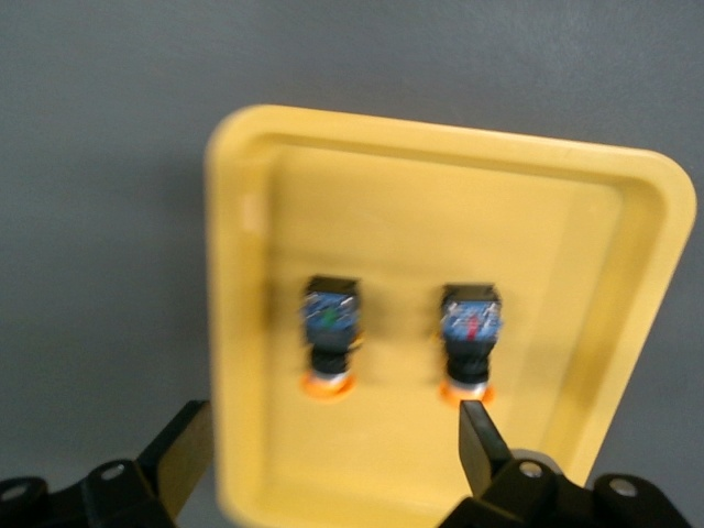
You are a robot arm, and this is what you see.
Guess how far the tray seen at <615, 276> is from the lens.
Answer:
Looks like 258 millimetres.
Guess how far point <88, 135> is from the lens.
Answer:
Looks like 274 millimetres.
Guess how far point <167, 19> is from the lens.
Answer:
Looks like 243 millimetres.
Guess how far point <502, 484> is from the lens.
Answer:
Looks like 99 millimetres.
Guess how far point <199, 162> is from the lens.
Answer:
Looks like 271 millimetres.
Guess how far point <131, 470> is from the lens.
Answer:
Looks like 107 millimetres.
